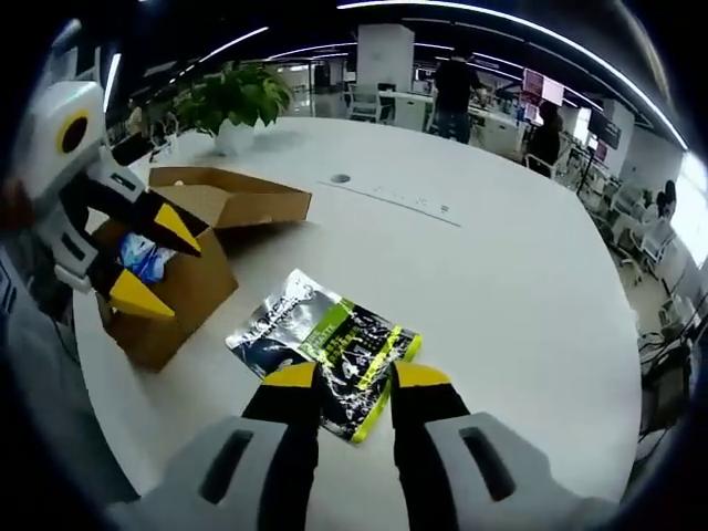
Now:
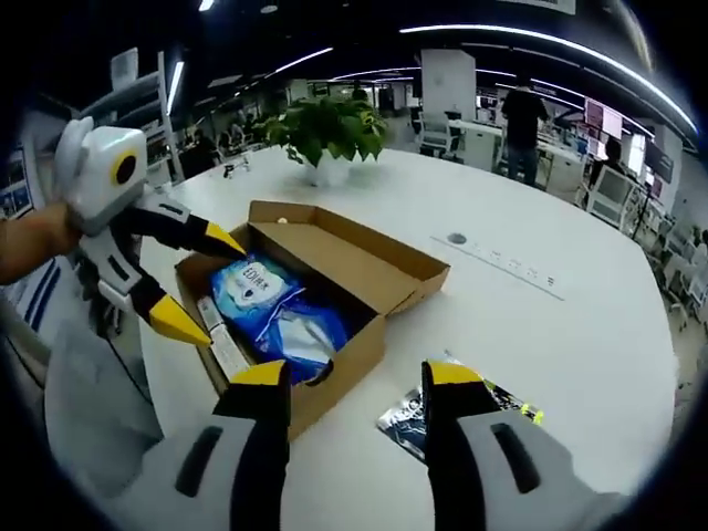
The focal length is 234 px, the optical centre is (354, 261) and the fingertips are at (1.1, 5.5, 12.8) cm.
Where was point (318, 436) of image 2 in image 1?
[179, 361]
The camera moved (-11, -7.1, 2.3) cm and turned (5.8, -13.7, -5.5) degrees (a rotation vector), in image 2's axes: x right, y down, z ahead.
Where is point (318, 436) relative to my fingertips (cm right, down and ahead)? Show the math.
Same point in image 1: (179, 361)
Lens distortion: too large to triangulate
Estimated depth ~ 18.8 cm
Right of the camera ~ -3.8 cm
Down from the camera ~ 18.0 cm
From the fingertips = (right, down, depth) - fingertips = (-3.8, 18.0, 18.8) - (1.1, 5.5, 12.8) = (-4.9, 12.5, 6.0) cm
Between the fingers? no
